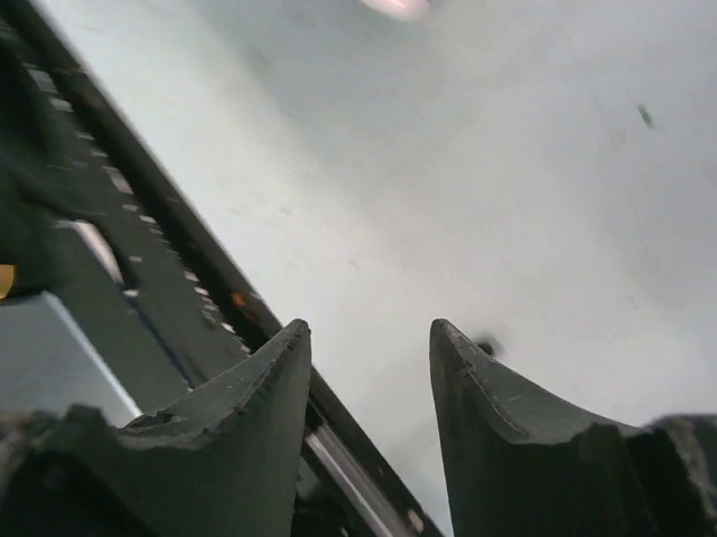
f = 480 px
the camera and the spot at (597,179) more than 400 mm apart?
No
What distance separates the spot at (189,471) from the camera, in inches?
2.2 in
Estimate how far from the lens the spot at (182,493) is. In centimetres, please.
5.4 cm
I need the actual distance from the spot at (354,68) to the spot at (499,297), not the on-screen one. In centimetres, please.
16.2 cm
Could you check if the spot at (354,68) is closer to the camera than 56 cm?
Yes
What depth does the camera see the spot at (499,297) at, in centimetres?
28.6 cm
